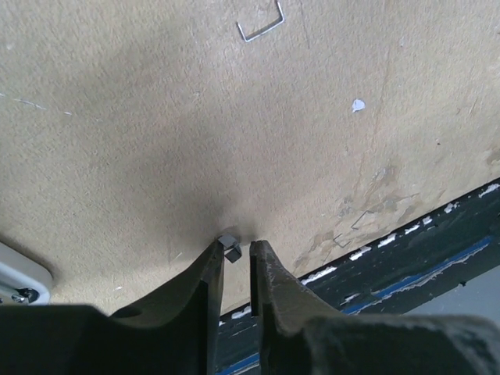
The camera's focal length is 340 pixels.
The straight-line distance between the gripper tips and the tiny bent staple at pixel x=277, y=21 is 9cm.
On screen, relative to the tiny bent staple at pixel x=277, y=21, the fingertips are lower.
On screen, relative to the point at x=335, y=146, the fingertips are lower.
